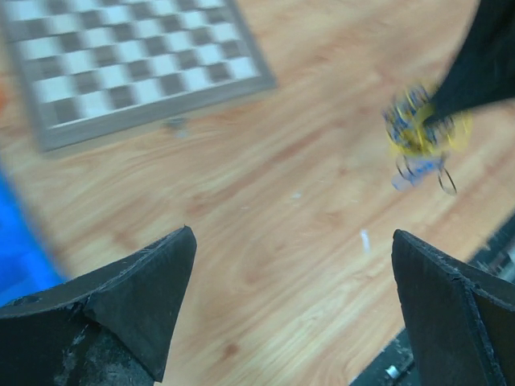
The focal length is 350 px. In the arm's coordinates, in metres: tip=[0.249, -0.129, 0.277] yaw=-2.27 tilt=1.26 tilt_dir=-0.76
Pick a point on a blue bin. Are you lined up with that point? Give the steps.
Blue bin: at (0, 267)
Going straight down, the gripper lands at: (244, 294)
Gap right in the image ≈ -0.218 m
Gap up in the image ≈ 0.010 m
Image right, in the arm's axes = (cos(yaw), sin(yaw)) = (cos(-2.27), sin(-2.27)) = (-0.644, -0.765)
Image up, in the arm's axes = (-sin(yaw), cos(yaw)) = (0.765, -0.644)
Move = gap right × image right + gap up × image up = -0.218 × (-0.644, -0.765) + 0.010 × (0.765, -0.644) = (0.148, 0.160) m
Goal = tip + move = (0.249, -0.129) + (0.148, 0.160) = (0.397, 0.031) m
Length of the move = √(0.148² + 0.160²) = 0.218 m
Lined up (within 0.02 m)? 0.218 ≥ 0.02, so no
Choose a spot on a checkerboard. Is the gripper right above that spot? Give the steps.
Checkerboard: at (118, 55)
Going straight down, the gripper lands at: (244, 294)
Gap right in the image ≈ -0.174 m
Gap up in the image ≈ 0.277 m
Image right, in the arm's axes = (cos(yaw), sin(yaw)) = (cos(-2.27), sin(-2.27)) = (-0.644, -0.765)
Image up, in the arm's axes = (-sin(yaw), cos(yaw)) = (0.765, -0.644)
Move = gap right × image right + gap up × image up = -0.174 × (-0.644, -0.765) + 0.277 × (0.765, -0.644) = (0.324, -0.045) m
Goal = tip + move = (0.249, -0.129) + (0.324, -0.045) = (0.573, -0.174) m
Length of the move = √(0.324² + (-0.045)²) = 0.327 m
Lined up (within 0.02 m)? 0.327 ≥ 0.02, so no
